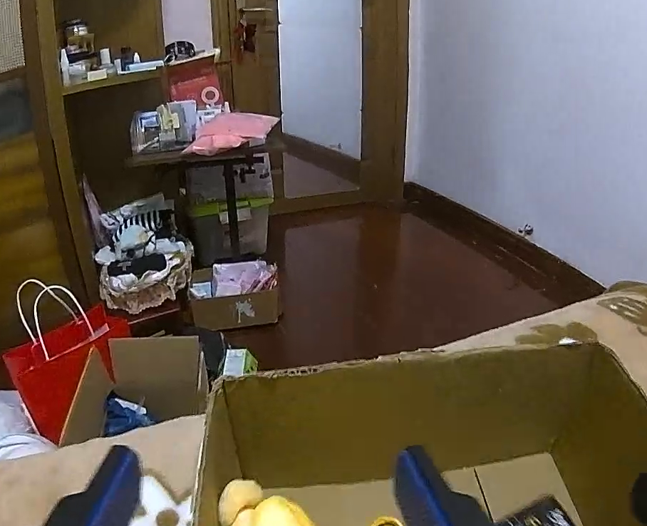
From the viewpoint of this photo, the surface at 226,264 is 4.1 ft away.
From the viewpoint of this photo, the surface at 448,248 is 5.9 ft away.
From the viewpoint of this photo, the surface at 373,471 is 0.9 ft away.
